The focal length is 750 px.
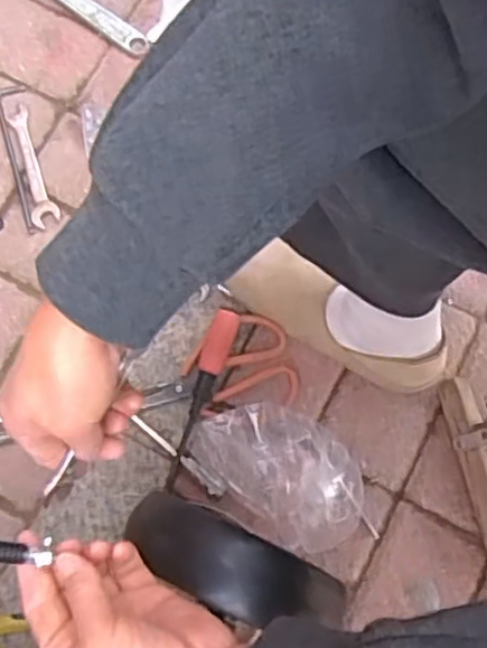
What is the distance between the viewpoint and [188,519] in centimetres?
56.1

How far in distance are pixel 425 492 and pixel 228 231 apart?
48.3cm

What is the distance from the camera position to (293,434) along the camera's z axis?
2.400 ft

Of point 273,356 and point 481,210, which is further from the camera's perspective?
point 273,356

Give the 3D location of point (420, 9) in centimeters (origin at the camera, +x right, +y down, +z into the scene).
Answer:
(6.8, -12.2, 30.1)

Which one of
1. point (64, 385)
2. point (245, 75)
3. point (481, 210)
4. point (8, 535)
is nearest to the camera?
point (245, 75)

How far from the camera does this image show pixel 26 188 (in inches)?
31.25

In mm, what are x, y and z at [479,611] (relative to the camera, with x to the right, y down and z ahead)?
(101, 124, 328)

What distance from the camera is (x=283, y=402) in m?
0.744

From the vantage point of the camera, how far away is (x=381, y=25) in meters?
0.300

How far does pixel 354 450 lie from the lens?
0.735 meters

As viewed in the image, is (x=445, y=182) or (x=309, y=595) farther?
(x=309, y=595)

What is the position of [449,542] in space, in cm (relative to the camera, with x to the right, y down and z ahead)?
(19.4, 20.7, 72.2)

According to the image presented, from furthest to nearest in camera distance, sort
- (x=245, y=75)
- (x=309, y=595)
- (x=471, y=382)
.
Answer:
1. (x=471, y=382)
2. (x=309, y=595)
3. (x=245, y=75)

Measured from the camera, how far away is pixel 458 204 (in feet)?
1.423

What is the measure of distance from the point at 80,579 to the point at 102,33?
2.147ft

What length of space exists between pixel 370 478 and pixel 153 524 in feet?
0.832

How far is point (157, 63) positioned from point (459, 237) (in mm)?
241

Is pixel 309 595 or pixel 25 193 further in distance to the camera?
pixel 25 193

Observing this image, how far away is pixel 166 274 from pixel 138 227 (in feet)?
0.103

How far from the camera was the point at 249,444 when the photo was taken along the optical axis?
719 millimetres

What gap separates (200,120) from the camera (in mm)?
314
